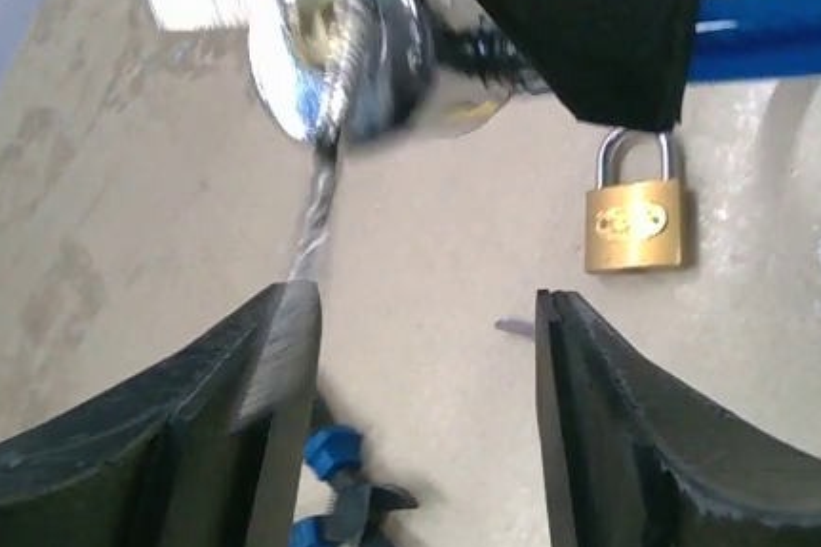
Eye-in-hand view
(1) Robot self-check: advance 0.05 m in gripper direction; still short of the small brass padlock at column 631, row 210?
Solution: yes
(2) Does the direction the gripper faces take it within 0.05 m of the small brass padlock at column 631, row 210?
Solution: no
